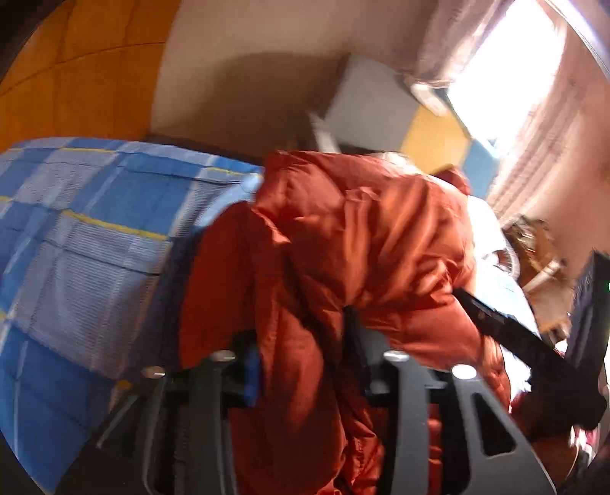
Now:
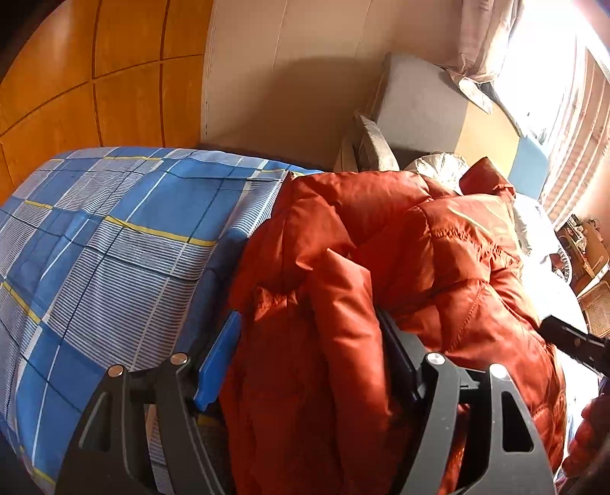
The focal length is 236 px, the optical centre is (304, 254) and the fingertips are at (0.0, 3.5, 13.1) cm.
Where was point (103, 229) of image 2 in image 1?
[60, 223]
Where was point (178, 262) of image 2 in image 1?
[132, 255]
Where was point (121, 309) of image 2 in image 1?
[81, 302]
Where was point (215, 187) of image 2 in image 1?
[164, 183]
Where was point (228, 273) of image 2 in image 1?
[177, 265]
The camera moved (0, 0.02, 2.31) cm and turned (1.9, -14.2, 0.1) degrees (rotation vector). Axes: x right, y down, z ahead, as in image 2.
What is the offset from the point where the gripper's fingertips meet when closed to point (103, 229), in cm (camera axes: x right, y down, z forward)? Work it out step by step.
Match in image 1: (60, 223)
Lens distortion: too large to triangulate
Depth ~ 20.2 cm
Right of the camera ~ -23.9 cm
Down from the camera ~ -3.0 cm
From the fingertips = (right, down, depth) - fingertips = (-23.9, -3.0, 20.2) - (0.0, 3.5, 13.1) = (-23.9, -6.5, 7.1) cm
Between the fingers? no
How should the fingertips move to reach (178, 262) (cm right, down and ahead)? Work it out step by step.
Match in image 1: (132, 255)
Lens distortion: too large to triangulate
Depth ~ 20.6 cm
Right of the camera ~ -12.2 cm
Down from the camera ~ 0.7 cm
From the fingertips = (right, down, depth) - fingertips = (-12.2, 0.7, 20.6) - (0.0, 3.5, 13.1) = (-12.2, -2.8, 7.5) cm
Between the fingers? no
